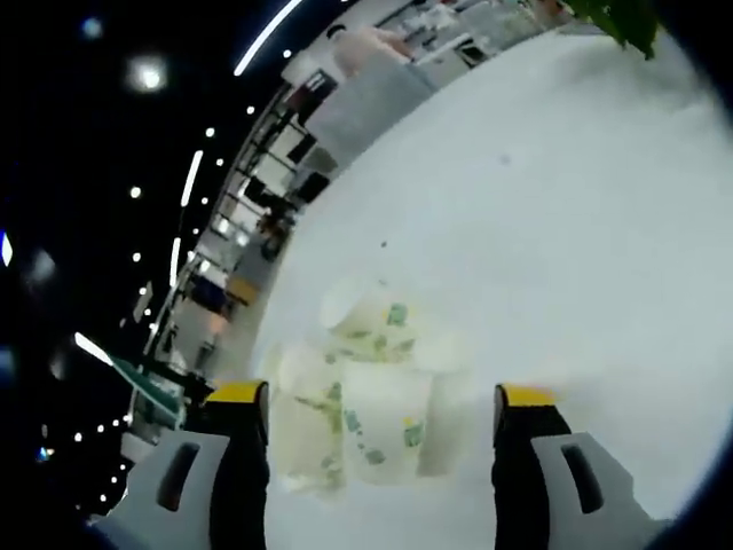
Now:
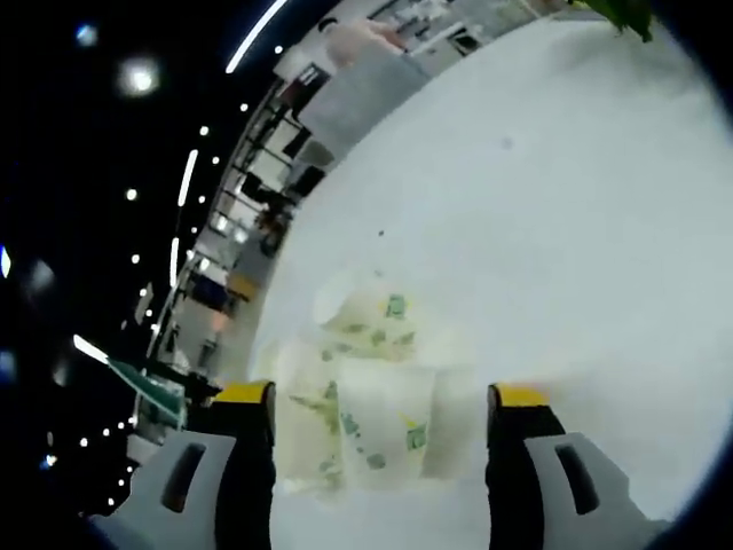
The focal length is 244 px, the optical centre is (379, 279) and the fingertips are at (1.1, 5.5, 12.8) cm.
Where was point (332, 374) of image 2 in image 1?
[336, 375]
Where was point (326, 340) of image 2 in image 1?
[331, 345]
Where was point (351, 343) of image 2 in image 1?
[352, 348]
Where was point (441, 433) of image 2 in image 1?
[437, 432]
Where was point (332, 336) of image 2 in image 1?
[337, 341]
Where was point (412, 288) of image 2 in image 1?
[414, 296]
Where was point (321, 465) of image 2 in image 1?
[323, 462]
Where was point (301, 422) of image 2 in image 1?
[305, 421]
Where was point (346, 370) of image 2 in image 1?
[351, 372]
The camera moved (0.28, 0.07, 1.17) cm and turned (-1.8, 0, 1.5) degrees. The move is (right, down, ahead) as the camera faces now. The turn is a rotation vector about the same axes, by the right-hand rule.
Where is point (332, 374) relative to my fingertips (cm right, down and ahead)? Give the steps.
In image 1: (336, 375)
Lens distortion: small
Without the rotation = (336, 375) rotated by (1.8, 0, -1.5) degrees = (339, 367)
Parallax in x = 339 - 332 = 7 px, too small to triangulate
Depth by eye ~ 17.2 cm
Right of the camera ~ -3.5 cm
Down from the camera ~ 7.2 cm
Offset = (right, down, depth) - fingertips = (-3.5, 7.2, 17.2) - (1.1, 5.5, 12.8) = (-4.6, 1.7, 4.4) cm
Would closing now pinch that exact spot? no
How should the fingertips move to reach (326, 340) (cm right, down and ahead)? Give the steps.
In image 1: (331, 345)
Lens distortion: small
Without the rotation = (331, 345) rotated by (1.8, 0, -1.5) degrees = (333, 338)
Parallax in x = 333 - 326 = 7 px, too small to triangulate
Depth by eye ~ 16.9 cm
Right of the camera ~ -3.8 cm
Down from the camera ~ 4.5 cm
Offset = (right, down, depth) - fingertips = (-3.8, 4.5, 16.9) - (1.1, 5.5, 12.8) = (-4.9, -1.0, 4.1) cm
Would closing now pinch that exact spot? no
